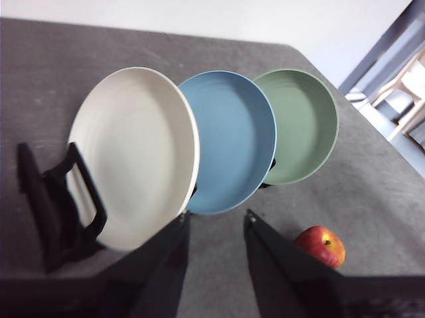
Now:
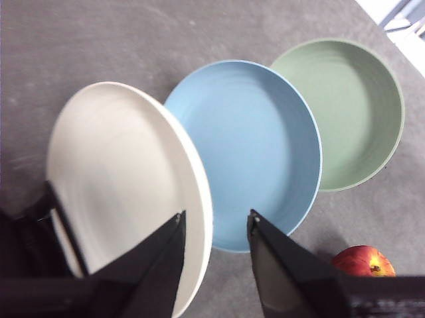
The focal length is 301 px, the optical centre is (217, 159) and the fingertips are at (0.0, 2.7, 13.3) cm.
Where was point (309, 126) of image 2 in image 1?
[270, 121]
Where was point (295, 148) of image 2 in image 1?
[259, 135]
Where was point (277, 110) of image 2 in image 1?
[247, 109]
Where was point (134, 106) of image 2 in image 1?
[149, 90]
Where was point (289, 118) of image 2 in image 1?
[256, 114]
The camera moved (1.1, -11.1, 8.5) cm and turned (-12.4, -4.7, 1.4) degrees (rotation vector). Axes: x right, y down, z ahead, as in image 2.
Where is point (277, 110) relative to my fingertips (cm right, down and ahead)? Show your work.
In image 1: (247, 109)
Lens distortion: small
Corrected for the turn = (247, 109) rotated by (12.4, 4.7, -1.4) degrees = (273, 36)
Parallax in y = 36 − 110 = -74 px
Pixels from centre = 36 − 159 = -123 px
Depth = (focal length × move down − pixels from centre × move ahead) ÷ parallax = (301 × (-11.1) − (-123) × 8.5) ÷ (-74) = (-3341.1 − (-1045.5)) ÷ (-74) = -2295.6 ÷ (-74) = 31.0 cm
Right of the camera = (x − centre x) × depth ÷ focal length = (277 − 217) × 31.0 ÷ 301 = 6.2 cm
Down from the camera = (y − centre y) × depth ÷ focal length = (110 − 159) × 31.0 ÷ 301 = -5.0 cm
Offset = (right, down, depth) − fingertips = (6.2, -5.0, 31.0) − (0.0, 2.7, 13.3) = (6.2, -7.7, 17.7) cm
Between the fingers? no
